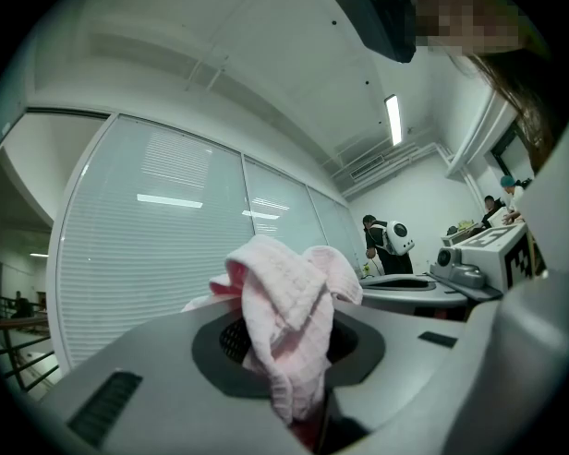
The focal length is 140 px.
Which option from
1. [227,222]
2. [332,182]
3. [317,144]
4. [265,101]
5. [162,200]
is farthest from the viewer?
[332,182]

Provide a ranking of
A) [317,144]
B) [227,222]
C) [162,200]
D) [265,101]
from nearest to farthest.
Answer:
[162,200] → [227,222] → [265,101] → [317,144]

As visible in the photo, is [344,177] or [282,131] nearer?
[282,131]

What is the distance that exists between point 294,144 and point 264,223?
219.9 cm

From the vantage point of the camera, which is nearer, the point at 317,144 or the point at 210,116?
the point at 210,116

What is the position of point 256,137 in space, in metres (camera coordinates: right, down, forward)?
(-0.351, -1.130, 1.547)

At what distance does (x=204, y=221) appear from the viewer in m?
0.72

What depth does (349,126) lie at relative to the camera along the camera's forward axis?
91.16 inches

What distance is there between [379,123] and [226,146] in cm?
318.5

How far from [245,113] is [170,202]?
5.947 ft

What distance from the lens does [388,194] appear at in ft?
10.58

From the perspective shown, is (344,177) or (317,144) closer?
(317,144)

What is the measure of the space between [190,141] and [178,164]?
272 millimetres

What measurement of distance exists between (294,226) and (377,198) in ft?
10.90

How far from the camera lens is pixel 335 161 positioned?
128.09 inches

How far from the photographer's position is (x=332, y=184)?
333.3cm

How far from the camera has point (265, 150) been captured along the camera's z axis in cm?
156.4

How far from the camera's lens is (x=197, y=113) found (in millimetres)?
958

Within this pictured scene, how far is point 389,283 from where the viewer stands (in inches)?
4.98

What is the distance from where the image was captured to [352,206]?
3866 mm

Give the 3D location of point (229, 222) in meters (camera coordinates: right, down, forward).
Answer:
(-0.346, -0.030, 0.843)

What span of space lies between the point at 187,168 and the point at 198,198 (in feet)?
0.76

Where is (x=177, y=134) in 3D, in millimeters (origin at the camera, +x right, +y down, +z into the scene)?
(-772, -680, 754)
